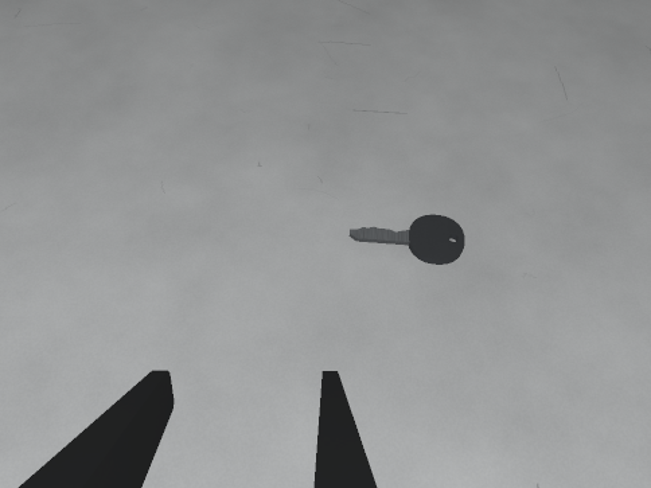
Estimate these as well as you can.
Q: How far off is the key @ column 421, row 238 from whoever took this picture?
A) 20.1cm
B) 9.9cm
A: A) 20.1cm
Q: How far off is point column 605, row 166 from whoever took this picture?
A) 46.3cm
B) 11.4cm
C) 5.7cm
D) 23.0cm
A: D) 23.0cm
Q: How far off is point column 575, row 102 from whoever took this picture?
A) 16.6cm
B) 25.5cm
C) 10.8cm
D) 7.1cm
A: B) 25.5cm
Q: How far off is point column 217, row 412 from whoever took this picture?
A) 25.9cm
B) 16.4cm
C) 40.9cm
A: B) 16.4cm
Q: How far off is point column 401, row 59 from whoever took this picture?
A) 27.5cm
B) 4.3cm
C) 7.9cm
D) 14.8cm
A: A) 27.5cm
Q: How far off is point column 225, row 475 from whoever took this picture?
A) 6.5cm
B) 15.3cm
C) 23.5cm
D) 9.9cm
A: B) 15.3cm
